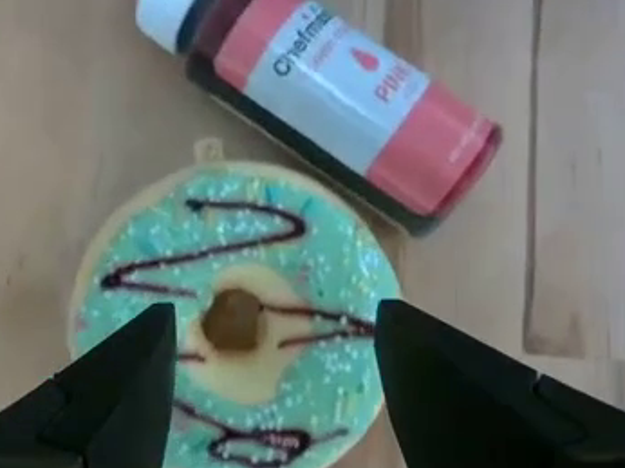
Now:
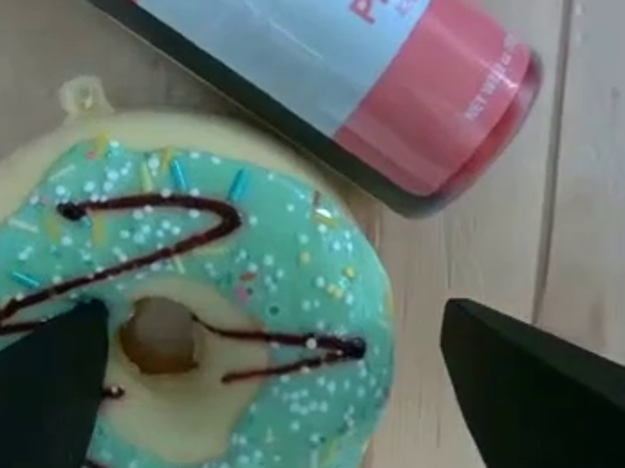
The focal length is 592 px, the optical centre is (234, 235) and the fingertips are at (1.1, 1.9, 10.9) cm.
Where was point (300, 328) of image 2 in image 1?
[337, 309]
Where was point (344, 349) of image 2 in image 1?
[364, 328]
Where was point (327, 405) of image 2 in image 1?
[351, 367]
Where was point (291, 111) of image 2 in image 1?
[339, 161]
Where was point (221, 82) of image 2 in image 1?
[294, 143]
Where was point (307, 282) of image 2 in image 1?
[345, 278]
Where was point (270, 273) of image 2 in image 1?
[321, 268]
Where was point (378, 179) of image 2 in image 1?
[395, 205]
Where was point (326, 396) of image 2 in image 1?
[350, 360]
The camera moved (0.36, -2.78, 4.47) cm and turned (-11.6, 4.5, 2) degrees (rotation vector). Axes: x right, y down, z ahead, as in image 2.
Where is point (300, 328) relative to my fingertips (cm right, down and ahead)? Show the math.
Same point in image 1: (337, 309)
Lens distortion: small
With the camera's turn undone = (337, 309) rotated by (11.6, -4.5, -2) degrees = (290, 186)
Parallax in y = 186 - 328 = -142 px
Pixels from centre = 186 - 235 = -49 px
Depth = (focal length * move down - pixels from centre * move ahead) / parallax = (592 * (-2.78) - (-49) * 4.47) / (-142) = (-1645.76 - (-219.03)) / (-142) = -1426.73 / (-142) = 10.0 cm
Right of the camera = (x - centre x) * depth / focal length = (300 - 234) * 10.0 / 592 = 1.1 cm
Down from the camera = (y - centre y) * depth / focal length = (328 - 235) * 10.0 / 592 = 1.6 cm
Offset = (right, down, depth) - fingertips = (1.1, 1.6, 10.0) - (1.1, 1.9, 10.9) = (0.0, -0.3, -0.9) cm
Would closing now pinch that exact spot? yes
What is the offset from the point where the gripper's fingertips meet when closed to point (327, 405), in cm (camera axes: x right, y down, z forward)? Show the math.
Same point in image 1: (351, 367)
Lens distortion: small
With the camera's turn undone = (351, 367) rotated by (11.6, -4.5, -2) degrees = (303, 241)
Parallax in y = 241 - 405 = -164 px
Pixels from centre = 241 - 235 = 6 px
Depth = (focal length * move down - pixels from centre * move ahead) / parallax = (592 * (-2.78) - 6 * 4.47) / (-164) = (-1645.76 - 26.82) / (-164) = -1672.58 / (-164) = 10.2 cm
Right of the camera = (x - centre x) * depth / focal length = (327 - 234) * 10.2 / 592 = 1.6 cm
Down from the camera = (y - centre y) * depth / focal length = (405 - 235) * 10.2 / 592 = 2.9 cm
Offset = (right, down, depth) - fingertips = (1.6, 2.9, 10.2) - (1.1, 1.9, 10.9) = (0.5, 1.0, -0.7) cm
Would closing now pinch that exact spot? yes
